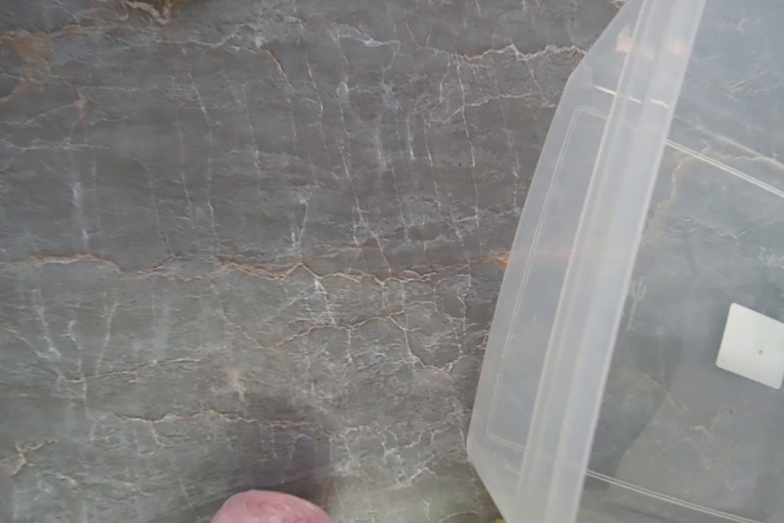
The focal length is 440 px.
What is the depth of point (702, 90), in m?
0.21
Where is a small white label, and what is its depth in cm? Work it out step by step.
Location: (754, 352)
Edges: (744, 376), (767, 316)
Apparent span = √((767 - 744)² + (376 - 316)²) = 64 px
Physical span ≈ 3.1 cm
Distance = focal length · physical span / apparent span = 440 · 3.1 / 64 = 21.3 cm
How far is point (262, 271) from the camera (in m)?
0.17
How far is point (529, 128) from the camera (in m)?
0.20
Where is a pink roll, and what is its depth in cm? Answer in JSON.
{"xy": [258, 518], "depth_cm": 14.2}
